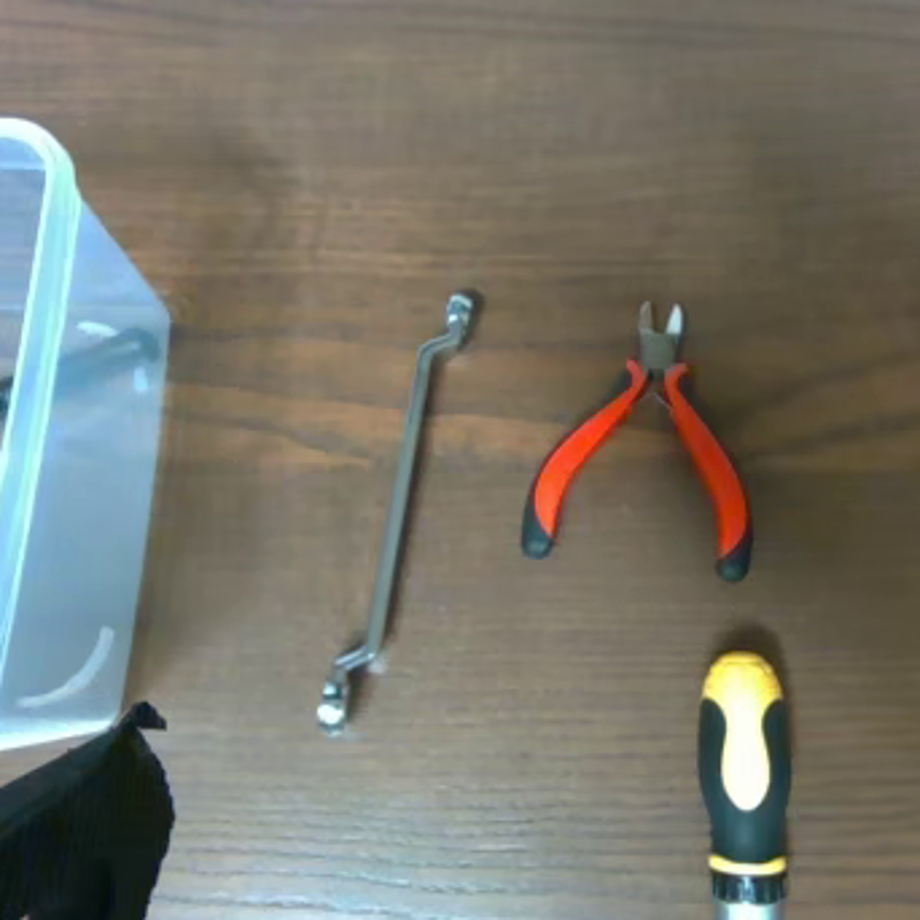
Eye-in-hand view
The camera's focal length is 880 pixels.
How far in the gripper's pointing direction does the wrench lie beyond the fingertips, in millimetres? No need to be exact. Format: JSON
Answer: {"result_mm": 175}
Is the wrench sitting left or right of the fingertips? Format: JSON
Answer: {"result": "left"}
Should the TCP slide left or right to align with the yellow-and-black screwdriver at pixel (741, 722)? Format: JSON
Answer: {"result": "right"}
